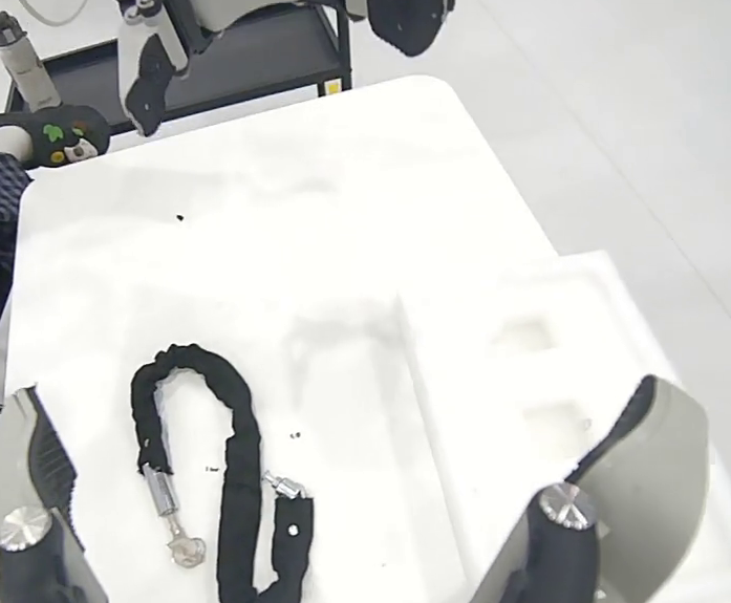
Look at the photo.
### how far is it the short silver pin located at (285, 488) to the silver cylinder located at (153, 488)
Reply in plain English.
The 3D distance between the short silver pin located at (285, 488) and the silver cylinder located at (153, 488) comes to 12.0 cm.

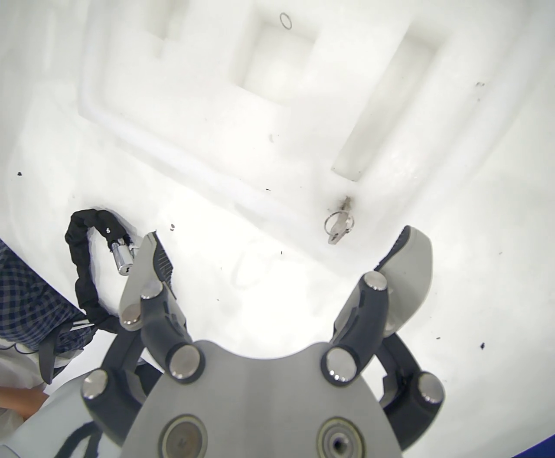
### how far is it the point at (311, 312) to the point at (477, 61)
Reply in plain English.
The 3D distance between the point at (311, 312) and the point at (477, 61) comes to 24.6 cm.

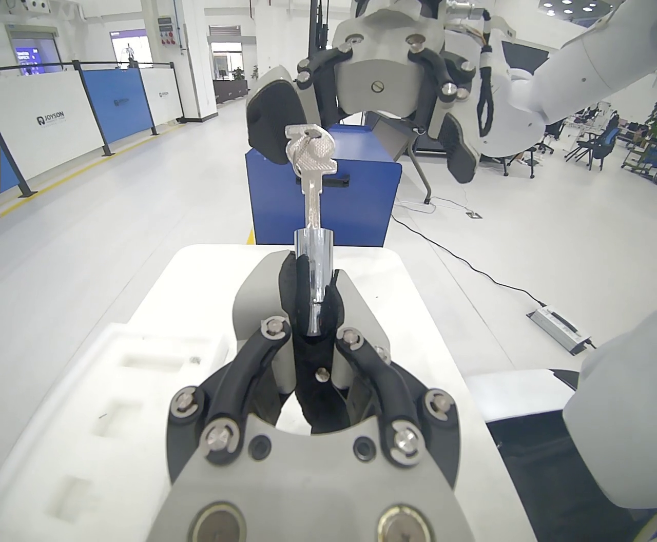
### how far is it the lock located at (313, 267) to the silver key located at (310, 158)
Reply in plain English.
The 3D distance between the lock located at (313, 267) and the silver key located at (310, 158) comes to 6.1 cm.

